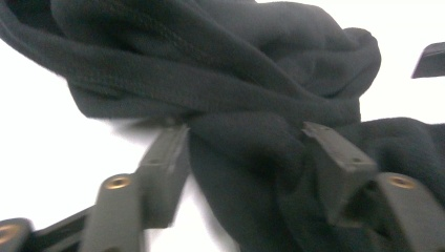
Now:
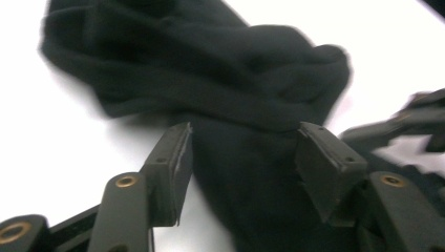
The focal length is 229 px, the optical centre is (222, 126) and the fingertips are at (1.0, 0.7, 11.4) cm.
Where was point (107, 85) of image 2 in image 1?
[89, 78]
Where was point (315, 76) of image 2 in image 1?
[339, 64]
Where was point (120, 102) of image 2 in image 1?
[107, 100]
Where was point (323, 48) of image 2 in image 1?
[348, 31]
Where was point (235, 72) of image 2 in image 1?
[248, 59]
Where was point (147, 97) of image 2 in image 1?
[139, 93]
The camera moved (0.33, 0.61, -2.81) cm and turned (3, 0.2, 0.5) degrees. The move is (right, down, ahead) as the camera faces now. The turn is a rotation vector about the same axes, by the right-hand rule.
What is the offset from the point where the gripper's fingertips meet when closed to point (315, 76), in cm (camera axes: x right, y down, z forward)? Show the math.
In image 1: (339, 64)
Lens distortion: small
Corrected for the turn = (339, 64) rotated by (-3, -0.2, -0.5) degrees = (336, 76)
Parallax in x = 336 - 315 = 21 px
Pixels from centre = 336 - 222 = 114 px
Depth = (focal length * move right - pixels from centre * move ahead) / parallax = (229 * 0.33 - 114 * (-2.81)) / 21 = (75.57 - (-320.34)) / 21 = 395.91 / 21 = 18.9 cm
Right of the camera = (x - centre x) * depth / focal length = (315 - 222) * 18.9 / 229 = 7.7 cm
Down from the camera = (y - centre y) * depth / focal length = (76 - 126) * 18.9 / 229 = -4.1 cm
Offset = (right, down, depth) - fingertips = (7.7, -4.1, 18.9) - (1.0, 0.7, 11.4) = (6.7, -4.8, 7.5) cm
Between the fingers? no
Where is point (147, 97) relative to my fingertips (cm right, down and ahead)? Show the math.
In image 1: (139, 93)
Lens distortion: small
Corrected for the turn = (139, 93) rotated by (-3, -0.2, -0.5) degrees = (138, 106)
Parallax in x = 138 - 147 = -9 px, too small to triangulate
Estimated depth ≈ 12.6 cm
Right of the camera = (x - centre x) * depth / focal length = (147 - 222) * 12.6 / 229 = -4.1 cm
Down from the camera = (y - centre y) * depth / focal length = (97 - 126) * 12.6 / 229 = -1.6 cm
Offset = (right, down, depth) - fingertips = (-4.1, -1.6, 12.6) - (1.0, 0.7, 11.4) = (-5.1, -2.3, 1.2) cm
Between the fingers? no
